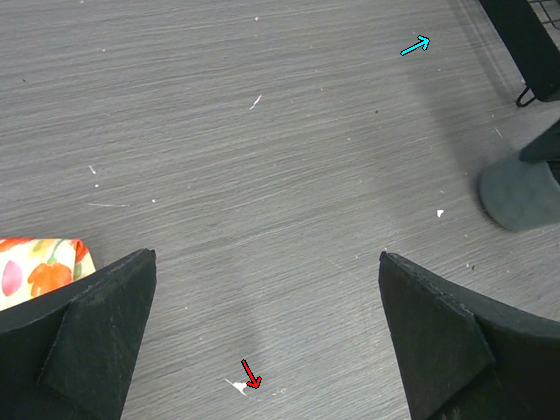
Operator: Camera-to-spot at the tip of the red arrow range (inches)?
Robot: 12.9 inches
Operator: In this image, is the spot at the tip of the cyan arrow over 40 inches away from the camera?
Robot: No
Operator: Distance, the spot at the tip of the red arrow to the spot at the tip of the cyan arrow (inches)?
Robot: 18.8 inches
